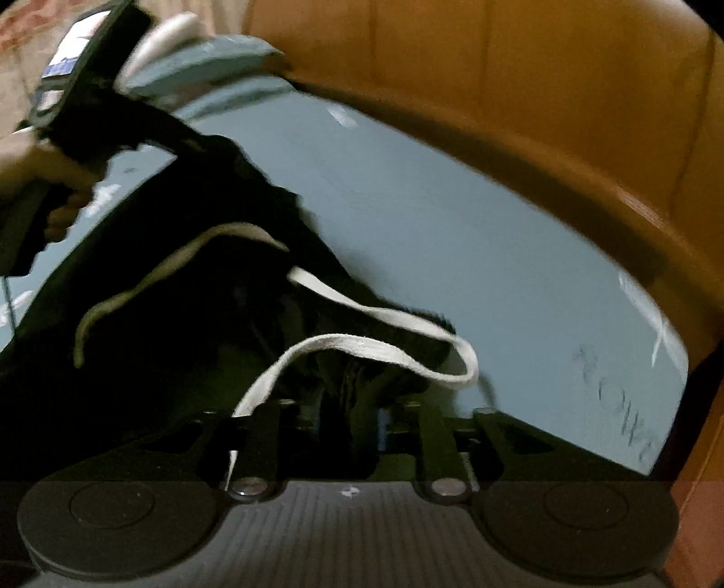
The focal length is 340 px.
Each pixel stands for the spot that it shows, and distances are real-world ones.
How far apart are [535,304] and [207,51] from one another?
96.6 centimetres

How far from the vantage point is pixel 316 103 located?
642 millimetres

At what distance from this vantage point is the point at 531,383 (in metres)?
0.195

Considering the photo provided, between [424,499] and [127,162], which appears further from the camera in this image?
[127,162]

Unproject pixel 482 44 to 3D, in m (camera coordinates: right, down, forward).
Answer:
(0.145, -0.299, 0.266)

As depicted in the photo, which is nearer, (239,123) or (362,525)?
(362,525)

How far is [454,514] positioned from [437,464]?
1.6 centimetres

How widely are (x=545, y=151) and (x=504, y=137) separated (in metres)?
0.051

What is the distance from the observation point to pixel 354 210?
0.337 meters

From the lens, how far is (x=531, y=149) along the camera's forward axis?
0.272 meters

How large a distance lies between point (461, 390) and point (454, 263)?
0.392 feet

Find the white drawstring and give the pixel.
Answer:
(394,317)

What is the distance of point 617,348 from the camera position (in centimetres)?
19.7

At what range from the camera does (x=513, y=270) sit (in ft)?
0.852

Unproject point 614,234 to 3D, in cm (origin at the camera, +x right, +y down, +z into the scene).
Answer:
(23.7, -7.0, 23.1)

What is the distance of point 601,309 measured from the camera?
22.1cm

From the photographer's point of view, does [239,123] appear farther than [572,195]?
Yes

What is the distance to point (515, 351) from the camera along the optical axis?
8.38 inches
